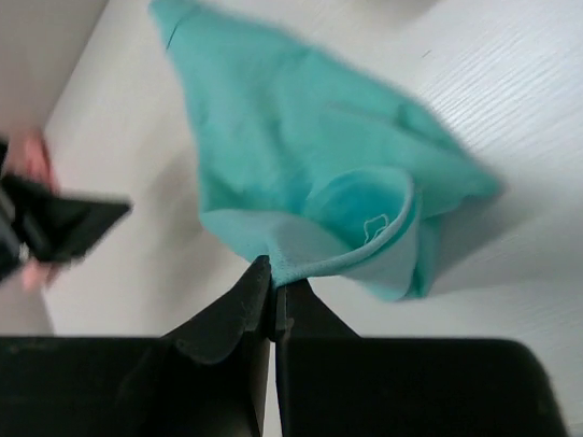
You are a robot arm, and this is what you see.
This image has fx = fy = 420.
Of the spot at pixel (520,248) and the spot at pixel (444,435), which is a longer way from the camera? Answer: The spot at pixel (520,248), I'd say.
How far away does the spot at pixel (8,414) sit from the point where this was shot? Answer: Close to 1.3 inches.
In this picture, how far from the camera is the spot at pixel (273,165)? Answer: About 16.9 inches from the camera.
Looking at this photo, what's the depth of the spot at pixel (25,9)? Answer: Approximately 22.7 inches.
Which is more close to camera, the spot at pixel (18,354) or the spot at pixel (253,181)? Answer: Looks like the spot at pixel (18,354).
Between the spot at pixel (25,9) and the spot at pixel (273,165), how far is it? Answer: I'd say 17.4 inches.
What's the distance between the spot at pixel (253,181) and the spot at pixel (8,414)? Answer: About 16.5 inches.
